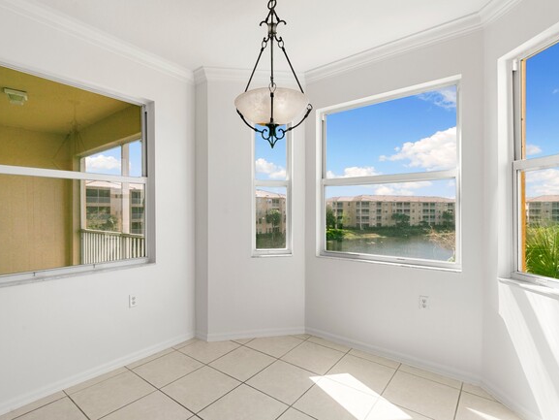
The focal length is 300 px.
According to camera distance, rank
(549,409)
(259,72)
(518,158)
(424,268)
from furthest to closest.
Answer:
(259,72) → (424,268) → (518,158) → (549,409)

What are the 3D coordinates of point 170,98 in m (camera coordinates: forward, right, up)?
(2.99, -1.11, 1.13)

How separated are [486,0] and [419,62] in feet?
1.86

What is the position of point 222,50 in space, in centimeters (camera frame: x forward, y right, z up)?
(273, -53, 147)

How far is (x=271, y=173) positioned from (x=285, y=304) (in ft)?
4.75

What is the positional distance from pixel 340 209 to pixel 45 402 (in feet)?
9.53

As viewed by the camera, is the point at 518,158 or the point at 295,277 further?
the point at 295,277

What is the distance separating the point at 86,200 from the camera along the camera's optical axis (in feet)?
8.21

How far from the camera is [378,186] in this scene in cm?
294

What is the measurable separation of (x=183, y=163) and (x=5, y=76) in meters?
1.47

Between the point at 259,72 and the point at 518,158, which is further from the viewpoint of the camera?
the point at 259,72

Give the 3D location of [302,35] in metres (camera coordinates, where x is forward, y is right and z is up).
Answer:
(2.49, 0.19, 1.46)

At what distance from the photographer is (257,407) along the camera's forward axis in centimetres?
204

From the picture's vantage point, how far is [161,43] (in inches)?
102

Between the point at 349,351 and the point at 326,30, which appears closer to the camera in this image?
the point at 326,30

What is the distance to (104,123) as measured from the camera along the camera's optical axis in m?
2.66

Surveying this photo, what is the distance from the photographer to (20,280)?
209 cm

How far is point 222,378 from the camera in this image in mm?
2382

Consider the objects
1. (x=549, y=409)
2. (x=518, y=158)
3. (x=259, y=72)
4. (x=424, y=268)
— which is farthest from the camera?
(x=259, y=72)

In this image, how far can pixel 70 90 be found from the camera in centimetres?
241

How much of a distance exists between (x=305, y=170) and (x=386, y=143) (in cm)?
86

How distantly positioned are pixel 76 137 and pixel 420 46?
3.01m

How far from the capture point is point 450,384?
233 centimetres
